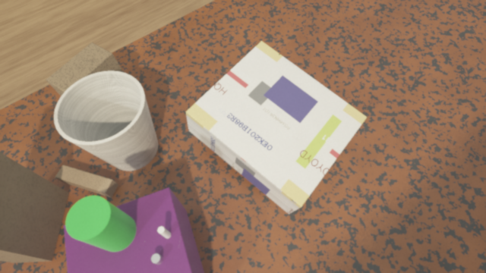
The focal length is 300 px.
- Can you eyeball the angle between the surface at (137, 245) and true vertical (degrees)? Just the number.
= 90
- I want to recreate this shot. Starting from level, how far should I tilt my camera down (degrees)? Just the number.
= 61
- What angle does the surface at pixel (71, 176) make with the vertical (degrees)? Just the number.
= 90
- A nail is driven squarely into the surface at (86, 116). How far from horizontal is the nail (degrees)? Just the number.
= 8
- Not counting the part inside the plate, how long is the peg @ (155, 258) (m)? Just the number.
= 0.008
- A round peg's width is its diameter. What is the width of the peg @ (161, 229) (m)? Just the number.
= 0.005
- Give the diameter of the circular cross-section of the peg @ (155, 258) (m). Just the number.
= 0.006
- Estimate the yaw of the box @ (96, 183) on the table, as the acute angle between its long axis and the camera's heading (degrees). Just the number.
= 69
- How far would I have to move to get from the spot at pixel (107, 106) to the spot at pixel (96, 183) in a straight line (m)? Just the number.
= 0.082
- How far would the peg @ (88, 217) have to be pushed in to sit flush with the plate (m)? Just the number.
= 0.047
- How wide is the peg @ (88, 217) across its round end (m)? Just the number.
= 0.028
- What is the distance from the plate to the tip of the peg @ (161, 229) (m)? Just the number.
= 0.019
